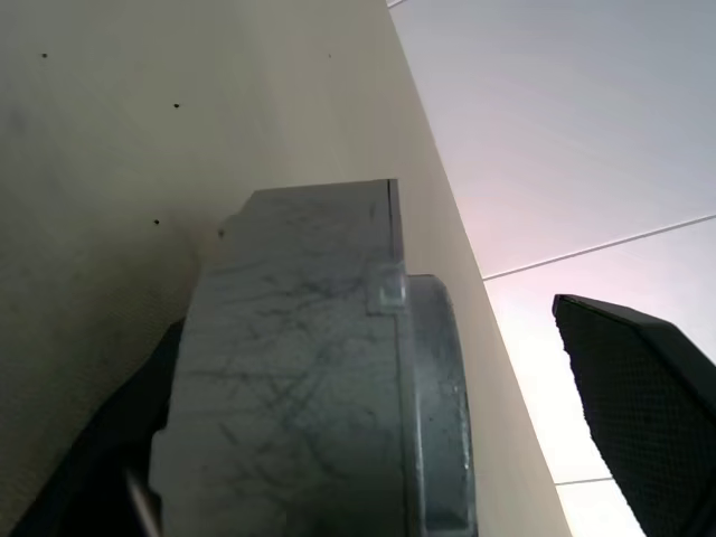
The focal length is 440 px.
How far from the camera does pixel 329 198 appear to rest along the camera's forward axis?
8.5 cm

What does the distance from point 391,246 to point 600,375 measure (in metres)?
0.050

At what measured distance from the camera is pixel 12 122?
0.083m

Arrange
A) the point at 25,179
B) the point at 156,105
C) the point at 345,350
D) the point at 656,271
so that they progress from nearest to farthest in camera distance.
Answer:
1. the point at 345,350
2. the point at 25,179
3. the point at 156,105
4. the point at 656,271

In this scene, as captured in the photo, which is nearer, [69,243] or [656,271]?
[69,243]

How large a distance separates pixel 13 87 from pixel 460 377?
10.2 centimetres

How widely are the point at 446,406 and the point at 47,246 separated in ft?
0.258

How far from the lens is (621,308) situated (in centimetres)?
8.5

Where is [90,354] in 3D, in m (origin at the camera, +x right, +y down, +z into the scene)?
(-0.051, 0.016, 0.083)

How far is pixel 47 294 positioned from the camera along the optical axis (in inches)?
3.13

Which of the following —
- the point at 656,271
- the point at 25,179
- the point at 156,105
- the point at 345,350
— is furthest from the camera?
the point at 656,271

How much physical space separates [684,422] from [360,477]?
4.8 centimetres

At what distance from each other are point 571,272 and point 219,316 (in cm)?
71.8

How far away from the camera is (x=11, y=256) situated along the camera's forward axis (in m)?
0.076

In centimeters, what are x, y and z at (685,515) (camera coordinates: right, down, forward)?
(4.8, 3.5, 6.2)

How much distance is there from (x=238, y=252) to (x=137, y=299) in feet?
0.127

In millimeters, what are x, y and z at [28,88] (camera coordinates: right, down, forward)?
(-68, -38, 88)

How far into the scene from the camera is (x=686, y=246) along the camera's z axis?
0.629 meters

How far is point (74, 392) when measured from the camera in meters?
0.078

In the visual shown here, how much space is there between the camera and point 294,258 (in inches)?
2.72

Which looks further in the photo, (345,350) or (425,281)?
(425,281)

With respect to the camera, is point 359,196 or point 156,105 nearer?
point 359,196

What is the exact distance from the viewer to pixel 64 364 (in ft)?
0.256
